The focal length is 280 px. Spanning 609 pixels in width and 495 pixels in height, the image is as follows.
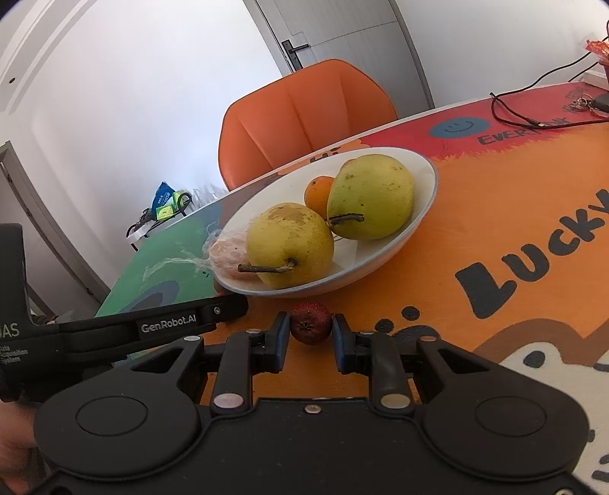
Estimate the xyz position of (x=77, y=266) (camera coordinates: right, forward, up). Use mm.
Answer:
(-2320, 2066, -153)

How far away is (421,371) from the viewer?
79mm

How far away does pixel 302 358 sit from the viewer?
168mm

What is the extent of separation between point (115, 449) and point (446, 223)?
0.232 meters

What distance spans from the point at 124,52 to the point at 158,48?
0.959 feet

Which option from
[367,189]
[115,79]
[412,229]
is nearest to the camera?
[412,229]

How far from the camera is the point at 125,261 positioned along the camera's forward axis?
2318mm

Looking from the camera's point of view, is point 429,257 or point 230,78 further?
point 230,78

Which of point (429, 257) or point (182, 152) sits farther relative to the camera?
point (182, 152)

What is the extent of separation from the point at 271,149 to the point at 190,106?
4.374 feet

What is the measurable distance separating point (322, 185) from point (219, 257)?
0.112 meters

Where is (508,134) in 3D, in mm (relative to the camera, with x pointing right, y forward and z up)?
(243, 272, 146)

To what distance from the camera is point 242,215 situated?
291 millimetres

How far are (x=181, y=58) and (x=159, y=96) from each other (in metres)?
0.305

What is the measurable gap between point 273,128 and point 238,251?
0.592 meters

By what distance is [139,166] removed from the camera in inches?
71.18

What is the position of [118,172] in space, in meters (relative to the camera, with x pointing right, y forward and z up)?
(-1.554, 1.807, 0.627)

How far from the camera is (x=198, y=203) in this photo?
70.98 inches

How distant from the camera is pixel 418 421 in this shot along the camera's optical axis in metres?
0.050

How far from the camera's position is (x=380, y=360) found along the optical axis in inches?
3.03

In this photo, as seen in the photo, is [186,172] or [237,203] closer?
[237,203]

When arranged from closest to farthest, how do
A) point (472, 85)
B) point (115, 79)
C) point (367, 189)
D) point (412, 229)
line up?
point (412, 229) → point (367, 189) → point (472, 85) → point (115, 79)

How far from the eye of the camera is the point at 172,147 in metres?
1.754
